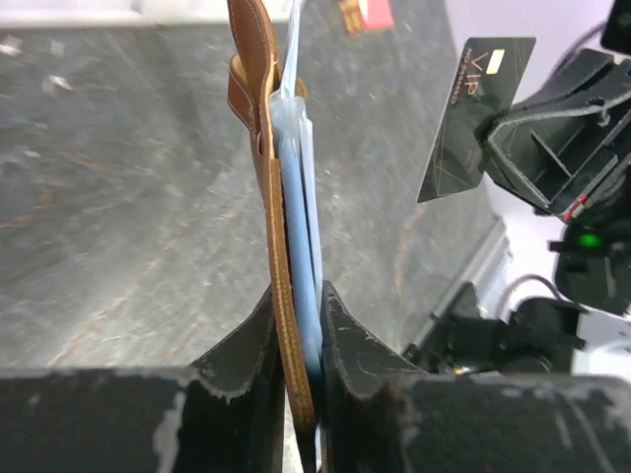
The spot at (255, 73) appears at a camera distance of 0.124 m.
The spot at (359, 271) appears at a camera distance of 0.414 m.
The spot at (524, 154) appears at a camera distance of 0.253 m.
The spot at (526, 112) appears at a camera distance of 0.237 m.
The spot at (154, 349) appears at a camera distance of 0.250 m.
The spot at (592, 304) appears at a camera distance of 0.367 m.
